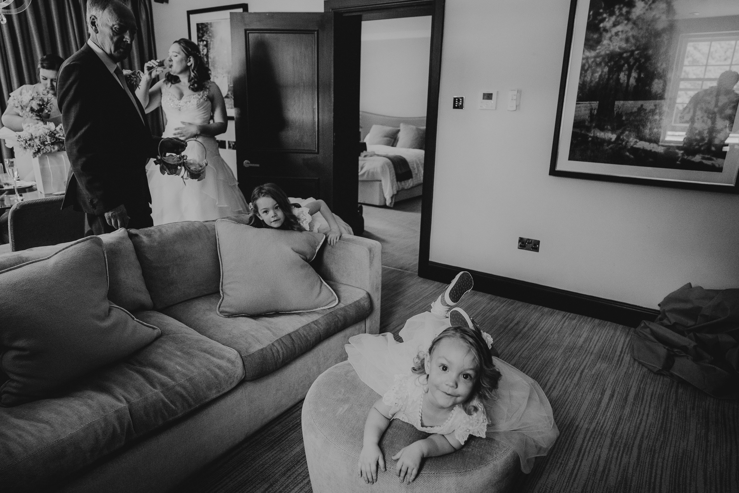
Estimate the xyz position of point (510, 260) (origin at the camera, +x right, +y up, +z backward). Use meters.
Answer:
(1.02, -0.10, -3.28)

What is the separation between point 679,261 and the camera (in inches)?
106

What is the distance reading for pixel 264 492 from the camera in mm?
1575

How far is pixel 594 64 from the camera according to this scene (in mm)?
2709

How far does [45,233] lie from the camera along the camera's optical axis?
84.3 inches

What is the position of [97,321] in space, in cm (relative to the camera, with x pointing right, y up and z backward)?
(-88, -24, -147)

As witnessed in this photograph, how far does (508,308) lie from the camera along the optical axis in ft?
10.4

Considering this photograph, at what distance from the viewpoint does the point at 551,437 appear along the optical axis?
1413mm

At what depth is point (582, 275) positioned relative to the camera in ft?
9.91

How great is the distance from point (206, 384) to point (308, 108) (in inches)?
105

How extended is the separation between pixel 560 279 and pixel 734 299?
0.99m

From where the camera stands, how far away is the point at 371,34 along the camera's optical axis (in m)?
8.35

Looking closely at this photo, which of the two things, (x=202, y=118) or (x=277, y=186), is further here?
(x=202, y=118)

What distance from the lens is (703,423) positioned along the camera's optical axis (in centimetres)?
200

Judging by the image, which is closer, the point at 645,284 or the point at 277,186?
the point at 277,186

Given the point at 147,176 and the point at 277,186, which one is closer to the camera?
the point at 277,186

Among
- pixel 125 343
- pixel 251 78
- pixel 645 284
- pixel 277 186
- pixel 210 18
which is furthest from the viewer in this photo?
pixel 210 18

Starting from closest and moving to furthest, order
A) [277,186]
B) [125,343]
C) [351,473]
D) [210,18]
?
[351,473] < [125,343] < [277,186] < [210,18]

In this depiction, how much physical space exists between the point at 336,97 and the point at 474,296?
1.92m

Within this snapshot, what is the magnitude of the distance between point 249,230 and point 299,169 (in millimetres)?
1849

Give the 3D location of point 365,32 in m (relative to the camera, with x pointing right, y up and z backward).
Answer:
(-0.08, 3.93, -8.32)

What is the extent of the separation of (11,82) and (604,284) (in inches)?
206

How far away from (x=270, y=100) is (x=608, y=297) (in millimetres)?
2920
